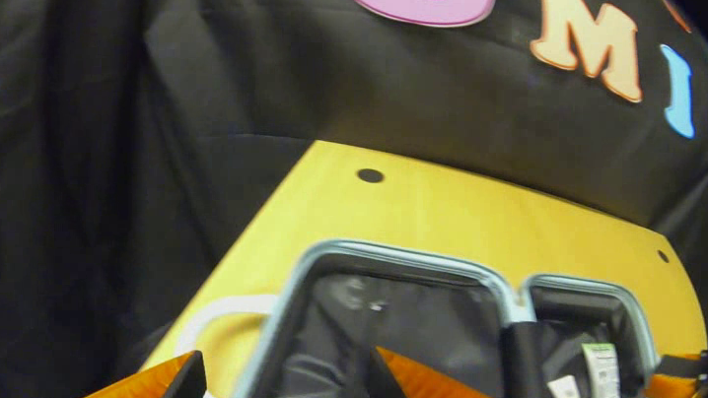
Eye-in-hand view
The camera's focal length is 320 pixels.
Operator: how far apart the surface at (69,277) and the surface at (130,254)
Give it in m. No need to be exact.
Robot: I'd say 0.19 meters.
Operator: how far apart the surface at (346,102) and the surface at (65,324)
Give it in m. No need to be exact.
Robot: I'd say 0.80 meters.
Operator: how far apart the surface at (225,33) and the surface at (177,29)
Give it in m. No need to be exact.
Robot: I'd say 0.11 meters.
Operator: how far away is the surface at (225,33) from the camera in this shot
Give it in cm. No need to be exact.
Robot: Looks like 54 centimeters.
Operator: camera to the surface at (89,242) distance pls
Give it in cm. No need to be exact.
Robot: The depth is 46 centimeters.
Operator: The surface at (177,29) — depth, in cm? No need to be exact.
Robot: Approximately 51 centimeters.
